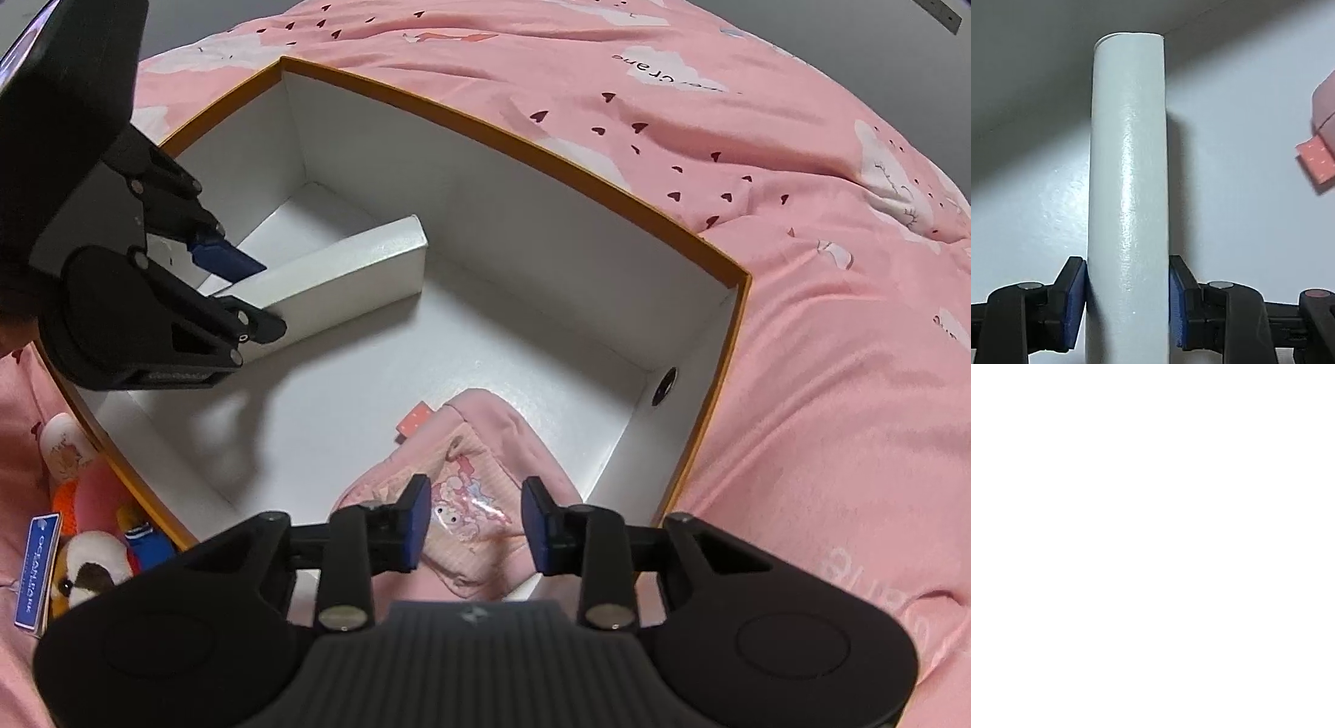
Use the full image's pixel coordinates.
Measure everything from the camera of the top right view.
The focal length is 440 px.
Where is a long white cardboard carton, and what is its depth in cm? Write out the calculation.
Position in the image: (1127, 181)
Endpoints: (1088, 210), (1168, 210)
Apparent size = 1168 − 1088 = 80 px
True size ≈ 2.7 cm
Depth = focal length × true size ÷ apparent size = 440 × 2.7 ÷ 80 = 14.8 cm
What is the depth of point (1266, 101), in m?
0.220
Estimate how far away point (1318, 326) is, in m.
0.078
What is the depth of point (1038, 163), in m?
0.224
